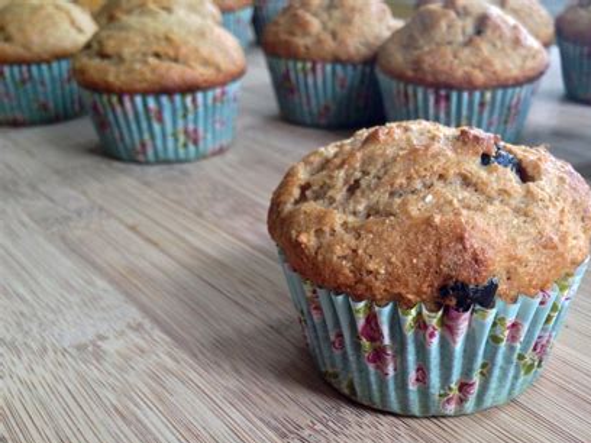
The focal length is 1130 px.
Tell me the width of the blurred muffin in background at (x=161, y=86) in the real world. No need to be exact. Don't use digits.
six centimetres

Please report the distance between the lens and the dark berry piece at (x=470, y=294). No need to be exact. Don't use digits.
twenty-five centimetres

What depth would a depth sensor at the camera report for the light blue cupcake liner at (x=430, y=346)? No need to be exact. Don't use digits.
twenty-six centimetres

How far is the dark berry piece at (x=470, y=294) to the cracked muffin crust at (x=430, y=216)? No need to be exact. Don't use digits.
two centimetres

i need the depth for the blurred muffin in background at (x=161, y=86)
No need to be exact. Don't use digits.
forty-two centimetres

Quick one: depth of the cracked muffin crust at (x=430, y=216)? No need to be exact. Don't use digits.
twenty-six centimetres

